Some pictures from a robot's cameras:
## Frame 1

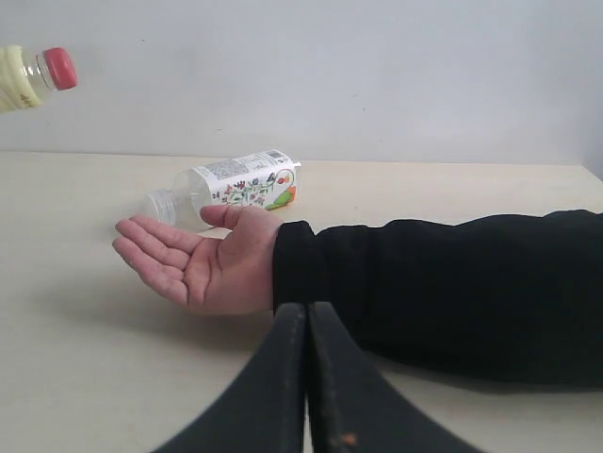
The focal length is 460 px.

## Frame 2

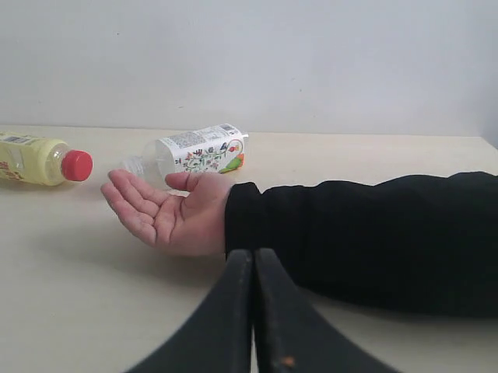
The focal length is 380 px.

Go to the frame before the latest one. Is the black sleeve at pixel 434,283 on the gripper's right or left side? Right.
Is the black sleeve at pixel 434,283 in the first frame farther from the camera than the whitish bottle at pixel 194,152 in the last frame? No.
